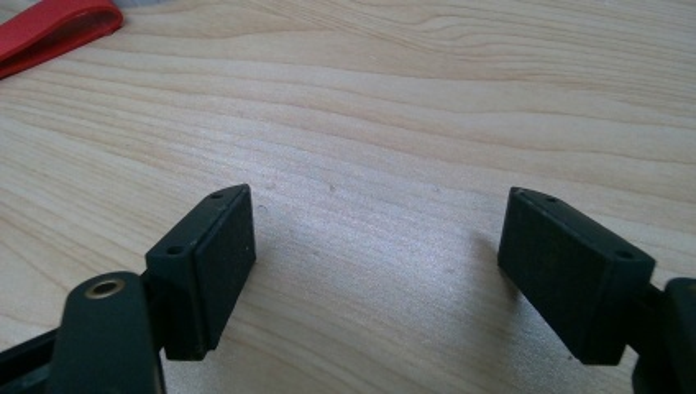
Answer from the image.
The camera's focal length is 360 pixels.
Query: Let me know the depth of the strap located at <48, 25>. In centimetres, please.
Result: Roughly 13.5 cm from the viewpoint.
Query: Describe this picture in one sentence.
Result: Two black gripper fingers are held open above a light wood-grain surface, with part of a red object showing at one corner.
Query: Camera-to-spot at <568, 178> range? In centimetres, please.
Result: Somewhere near 11.7 cm.
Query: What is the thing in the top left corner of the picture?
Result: It is a red, looped, strap-like object that is only partly in view.
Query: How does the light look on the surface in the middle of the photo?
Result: There is a soft, pale glare on the surface between the gripper fingers.
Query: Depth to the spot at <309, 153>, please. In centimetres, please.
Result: The depth is 12.1 cm.
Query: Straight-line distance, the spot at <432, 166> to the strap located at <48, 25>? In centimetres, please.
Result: That's roughly 15.3 cm.
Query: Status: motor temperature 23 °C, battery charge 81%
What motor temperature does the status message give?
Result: 23 °C
